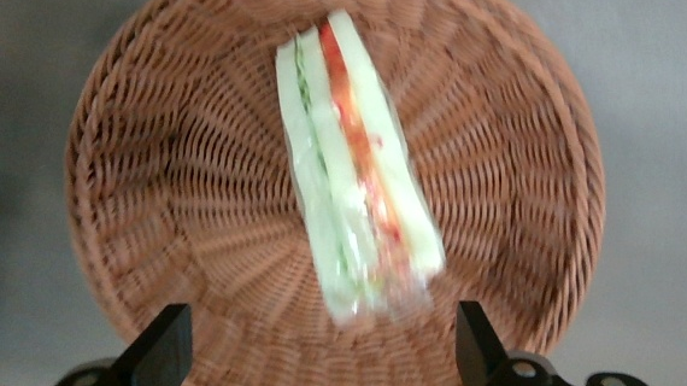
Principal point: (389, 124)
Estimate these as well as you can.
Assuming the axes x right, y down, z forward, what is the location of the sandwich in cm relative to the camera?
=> (-1.4, 2.2, 19.2)
